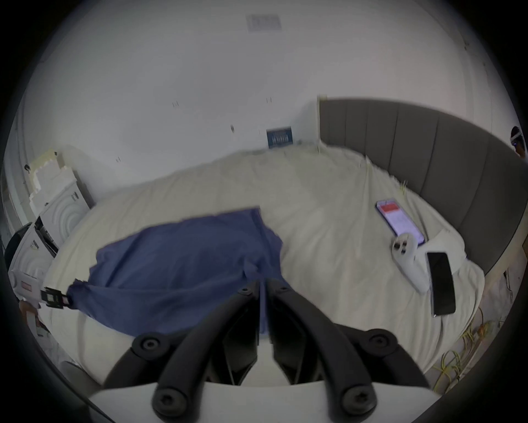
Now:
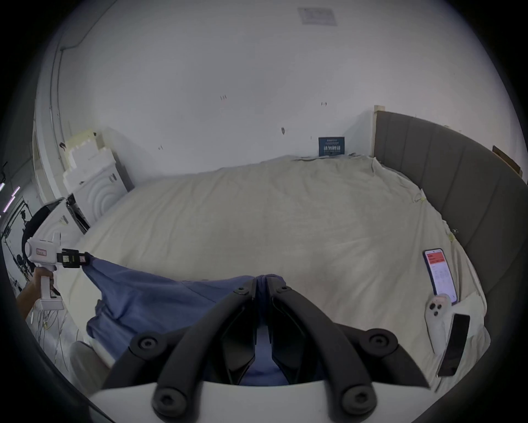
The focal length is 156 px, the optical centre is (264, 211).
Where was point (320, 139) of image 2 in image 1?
[268, 132]
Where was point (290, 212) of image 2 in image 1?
[241, 194]
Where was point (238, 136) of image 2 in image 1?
[190, 138]
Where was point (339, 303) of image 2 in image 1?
[296, 259]
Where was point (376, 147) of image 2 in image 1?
[321, 132]
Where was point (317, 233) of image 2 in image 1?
[267, 206]
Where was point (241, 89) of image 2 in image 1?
[191, 94]
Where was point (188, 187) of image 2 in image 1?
[146, 193]
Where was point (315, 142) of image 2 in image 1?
[263, 135]
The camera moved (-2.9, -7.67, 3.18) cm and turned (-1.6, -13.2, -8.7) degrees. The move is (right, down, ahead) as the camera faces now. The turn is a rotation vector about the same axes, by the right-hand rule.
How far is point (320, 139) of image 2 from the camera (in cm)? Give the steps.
Match in image 1: (268, 132)
Lens distortion: too large to triangulate
Depth: about 88.8 cm
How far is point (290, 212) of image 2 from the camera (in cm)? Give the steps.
Match in image 1: (241, 194)
Lens distortion: small
Corrected for the turn = (241, 194) rotated by (1.6, 13.2, 8.7) degrees = (280, 189)
Disparity in y = 189 - 212 = -23 px
Pixels from centre = 189 - 211 = -22 px
Depth = (focal length * move down - pixels from centre * move ahead) / disparity = (156 * (-7.67) - (-22) * 3.18) / (-23) = (-1196.52 - (-69.96)) / (-23) = -1126.56 / (-23) = 49.0 cm
